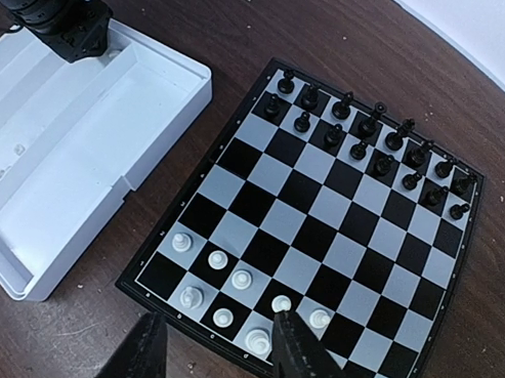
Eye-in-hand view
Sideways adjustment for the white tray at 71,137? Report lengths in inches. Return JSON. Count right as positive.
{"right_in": -6}
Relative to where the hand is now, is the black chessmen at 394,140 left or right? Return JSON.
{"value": "right"}
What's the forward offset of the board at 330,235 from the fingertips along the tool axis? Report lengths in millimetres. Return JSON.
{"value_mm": 167}
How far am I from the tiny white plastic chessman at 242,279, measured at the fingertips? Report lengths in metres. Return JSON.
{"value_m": 0.18}
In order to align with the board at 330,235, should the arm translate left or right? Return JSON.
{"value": "right"}
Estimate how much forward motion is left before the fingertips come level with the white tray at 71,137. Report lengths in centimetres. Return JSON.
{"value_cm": 26}
